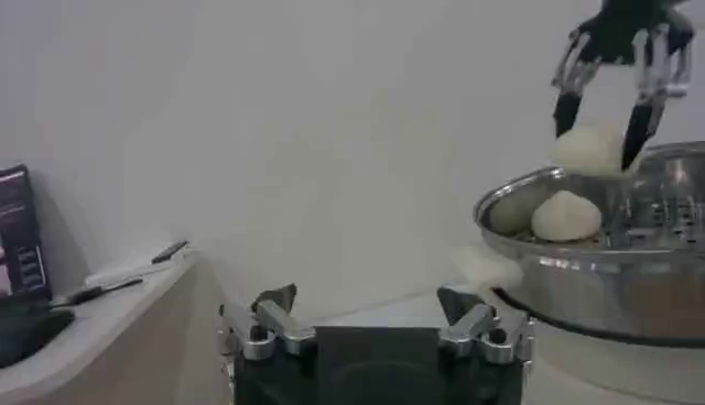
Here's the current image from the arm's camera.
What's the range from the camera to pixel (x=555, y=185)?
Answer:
Roughly 47.9 centimeters
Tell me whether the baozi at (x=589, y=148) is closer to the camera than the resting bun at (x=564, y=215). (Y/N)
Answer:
Y
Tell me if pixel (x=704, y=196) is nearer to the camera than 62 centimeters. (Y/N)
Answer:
Y
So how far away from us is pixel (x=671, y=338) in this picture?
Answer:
Roughly 24.7 centimeters
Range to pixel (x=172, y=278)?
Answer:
Roughly 59.9 centimeters
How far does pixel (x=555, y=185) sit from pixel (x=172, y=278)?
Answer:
Roughly 59.8 centimeters
